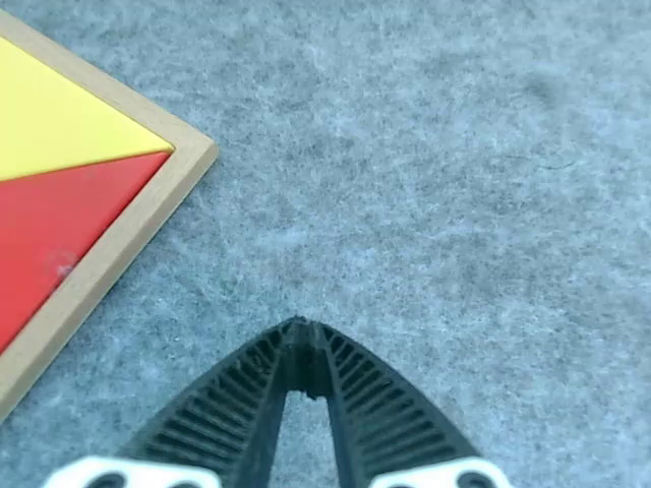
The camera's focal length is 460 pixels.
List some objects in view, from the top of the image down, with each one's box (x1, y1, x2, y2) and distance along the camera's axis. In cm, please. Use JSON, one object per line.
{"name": "wooden tray", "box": [0, 10, 218, 422], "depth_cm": 14.0}
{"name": "yellow triangle block", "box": [0, 38, 173, 181], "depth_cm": 16.4}
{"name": "red triangle block", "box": [0, 152, 169, 353], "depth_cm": 15.3}

